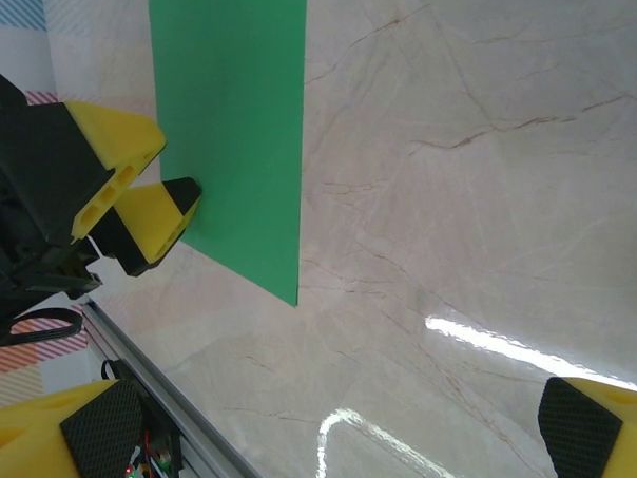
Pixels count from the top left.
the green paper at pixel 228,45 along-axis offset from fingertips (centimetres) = 19.7
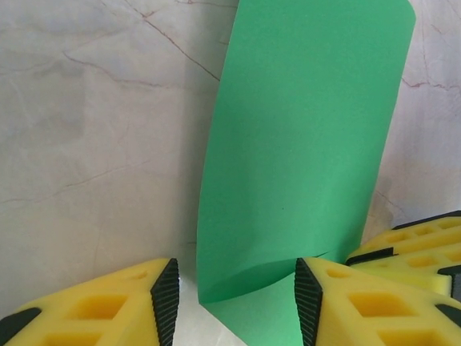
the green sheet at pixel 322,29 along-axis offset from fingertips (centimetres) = 5.3
